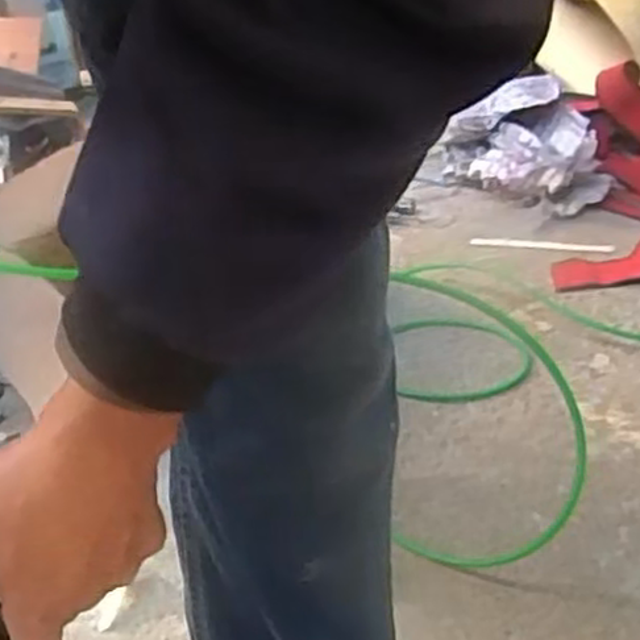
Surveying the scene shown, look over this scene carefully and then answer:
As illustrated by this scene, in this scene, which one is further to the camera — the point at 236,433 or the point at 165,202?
the point at 236,433

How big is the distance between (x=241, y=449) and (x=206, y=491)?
0.149 ft

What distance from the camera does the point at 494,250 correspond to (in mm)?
1628

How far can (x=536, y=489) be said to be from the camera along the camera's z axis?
107.4 cm

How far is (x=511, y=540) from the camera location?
1.00 m

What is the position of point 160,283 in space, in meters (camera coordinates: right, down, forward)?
(-0.060, -0.013, 0.340)

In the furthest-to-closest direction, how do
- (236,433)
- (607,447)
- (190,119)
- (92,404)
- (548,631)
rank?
(607,447) > (548,631) > (236,433) > (92,404) > (190,119)

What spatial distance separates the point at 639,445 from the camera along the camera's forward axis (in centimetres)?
113.2

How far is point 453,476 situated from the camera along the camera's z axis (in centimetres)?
112.4

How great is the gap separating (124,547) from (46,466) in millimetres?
67

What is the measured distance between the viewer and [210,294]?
337 mm

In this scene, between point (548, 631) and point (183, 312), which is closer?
point (183, 312)

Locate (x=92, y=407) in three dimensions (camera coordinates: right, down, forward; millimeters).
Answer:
(-93, 36, 365)

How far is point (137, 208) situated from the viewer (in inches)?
13.42

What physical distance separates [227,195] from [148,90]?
5.1 centimetres

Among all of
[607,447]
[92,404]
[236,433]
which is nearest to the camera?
[92,404]

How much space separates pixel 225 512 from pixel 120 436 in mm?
172

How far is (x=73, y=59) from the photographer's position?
8.416 ft

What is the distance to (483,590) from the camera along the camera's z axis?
36.98 inches

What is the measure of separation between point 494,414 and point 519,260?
1.496ft

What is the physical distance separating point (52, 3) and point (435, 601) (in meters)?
2.12

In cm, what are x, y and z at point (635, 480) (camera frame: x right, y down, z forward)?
(37.5, 19.1, 107.1)

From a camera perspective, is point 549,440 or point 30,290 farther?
point 30,290
